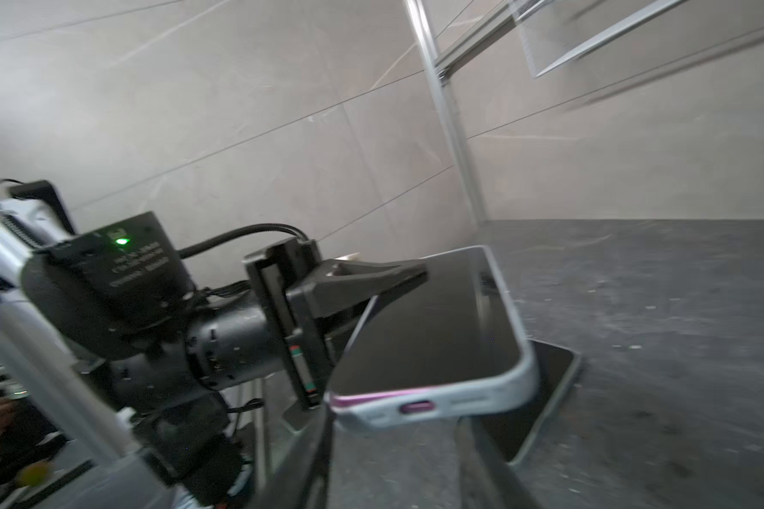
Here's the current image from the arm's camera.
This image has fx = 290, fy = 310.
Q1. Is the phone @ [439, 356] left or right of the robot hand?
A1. Right.

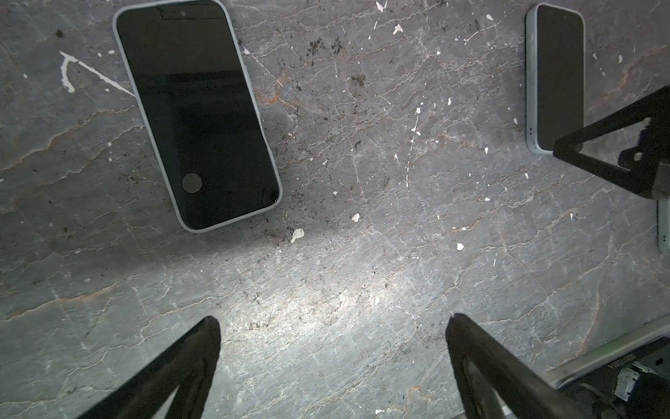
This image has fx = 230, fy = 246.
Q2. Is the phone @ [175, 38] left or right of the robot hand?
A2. Left.

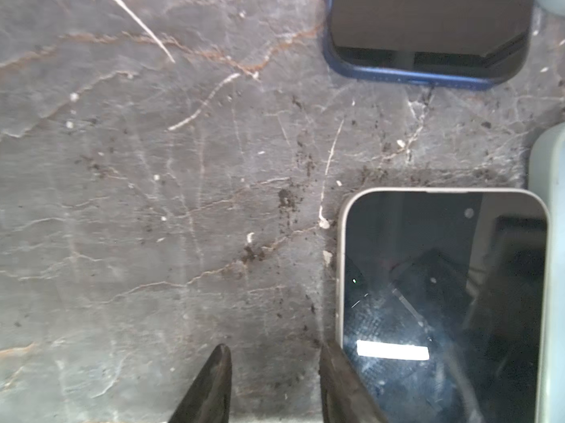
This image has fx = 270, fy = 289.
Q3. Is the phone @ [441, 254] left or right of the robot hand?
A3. Right.

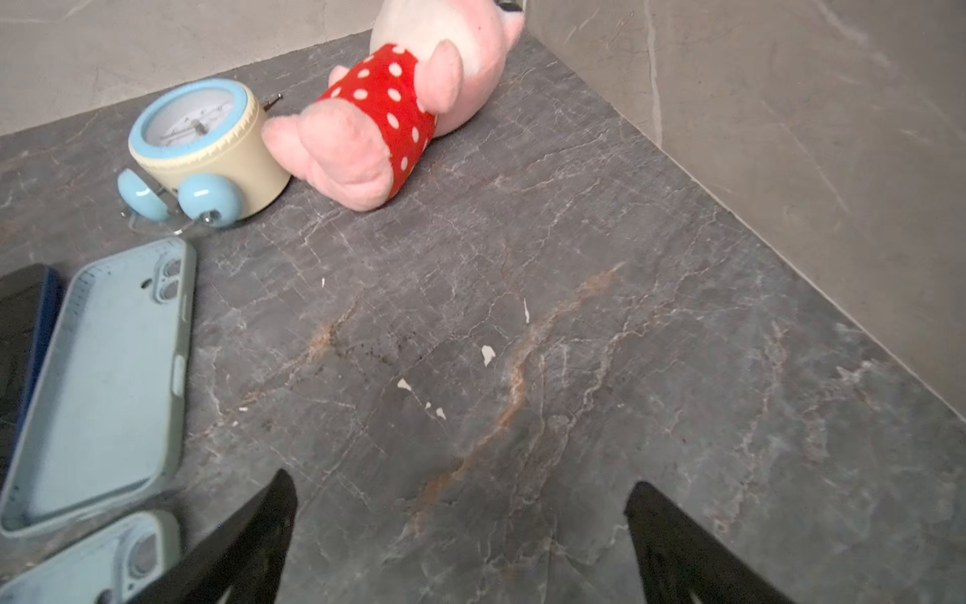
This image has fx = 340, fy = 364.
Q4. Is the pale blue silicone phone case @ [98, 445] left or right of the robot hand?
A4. Left.

